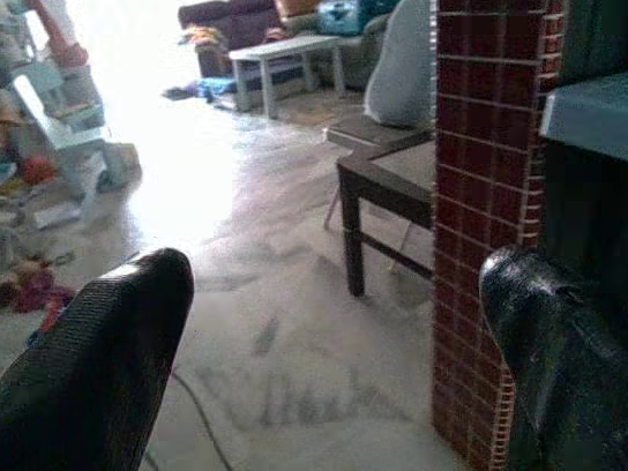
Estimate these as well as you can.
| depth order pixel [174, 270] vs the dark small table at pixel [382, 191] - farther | The dark small table at pixel [382, 191]. |
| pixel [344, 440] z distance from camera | 941 mm. |
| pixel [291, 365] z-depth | 1127 mm. |
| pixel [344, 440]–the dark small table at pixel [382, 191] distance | 519 mm. |
